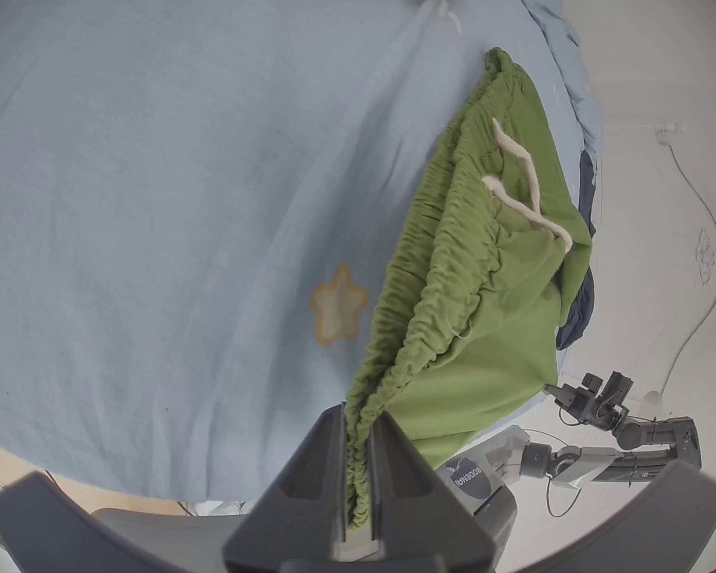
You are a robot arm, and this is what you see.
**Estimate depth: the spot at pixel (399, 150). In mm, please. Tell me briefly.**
About 115 millimetres.

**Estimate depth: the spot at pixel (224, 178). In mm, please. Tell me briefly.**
About 74 millimetres.

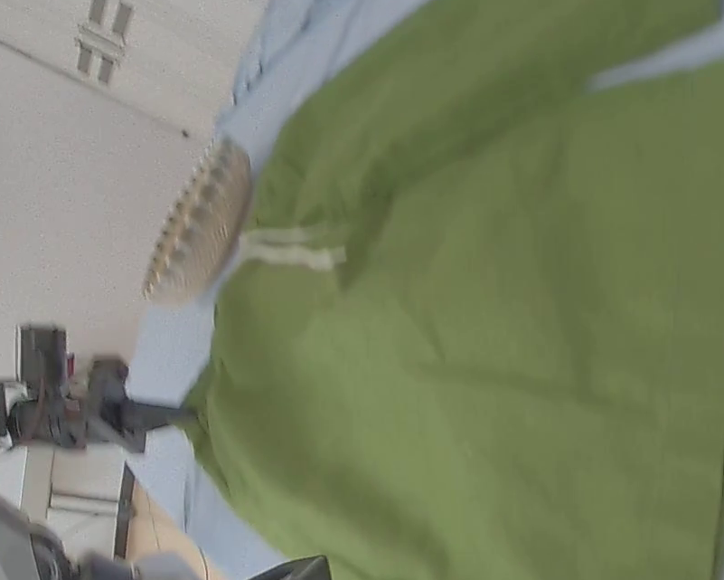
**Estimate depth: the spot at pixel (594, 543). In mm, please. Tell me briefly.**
About 134 millimetres.

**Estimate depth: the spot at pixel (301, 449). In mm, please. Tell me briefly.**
About 309 millimetres.

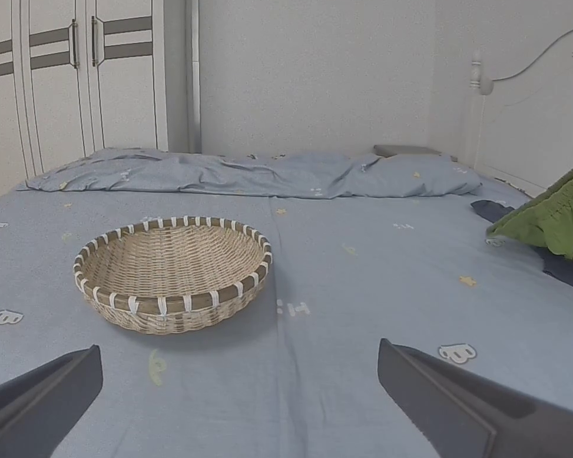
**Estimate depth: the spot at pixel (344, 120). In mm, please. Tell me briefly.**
About 1879 millimetres.

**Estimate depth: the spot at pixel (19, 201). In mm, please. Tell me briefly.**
About 739 millimetres.

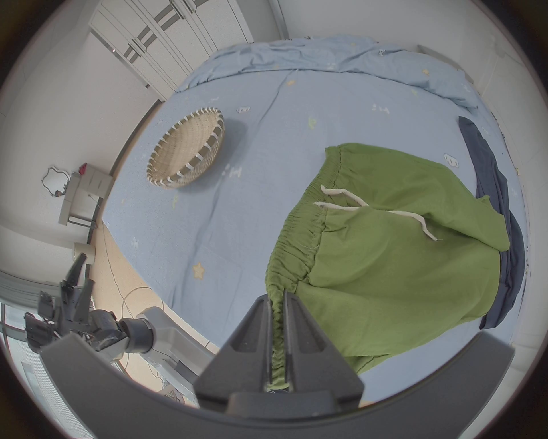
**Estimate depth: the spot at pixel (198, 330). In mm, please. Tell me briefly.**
About 256 millimetres.

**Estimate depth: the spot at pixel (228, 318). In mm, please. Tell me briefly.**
About 249 millimetres.

